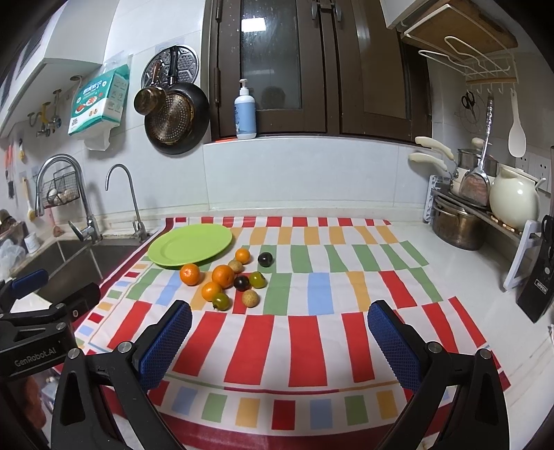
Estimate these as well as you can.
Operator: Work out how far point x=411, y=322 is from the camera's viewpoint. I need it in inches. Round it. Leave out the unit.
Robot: 10
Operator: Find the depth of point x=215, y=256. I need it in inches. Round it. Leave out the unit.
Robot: 18
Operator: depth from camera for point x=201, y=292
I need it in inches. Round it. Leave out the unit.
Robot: 13
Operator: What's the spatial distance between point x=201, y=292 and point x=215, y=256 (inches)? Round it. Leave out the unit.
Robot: 6
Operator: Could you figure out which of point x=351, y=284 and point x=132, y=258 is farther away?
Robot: point x=132, y=258
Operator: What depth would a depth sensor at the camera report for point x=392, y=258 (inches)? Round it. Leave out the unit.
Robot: 17
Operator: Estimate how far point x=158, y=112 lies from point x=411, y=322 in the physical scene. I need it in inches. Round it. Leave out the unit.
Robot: 30
